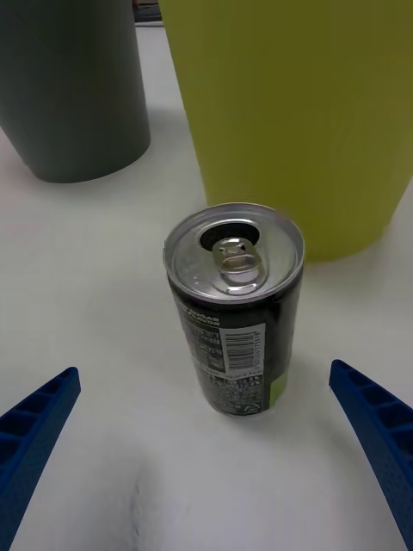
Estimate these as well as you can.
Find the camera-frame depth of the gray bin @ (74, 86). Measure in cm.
30.5 cm
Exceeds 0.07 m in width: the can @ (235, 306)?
no
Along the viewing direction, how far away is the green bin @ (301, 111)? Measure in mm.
169 mm
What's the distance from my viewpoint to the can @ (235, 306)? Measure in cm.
11.0 cm
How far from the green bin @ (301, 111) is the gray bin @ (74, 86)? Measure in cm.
23.3 cm
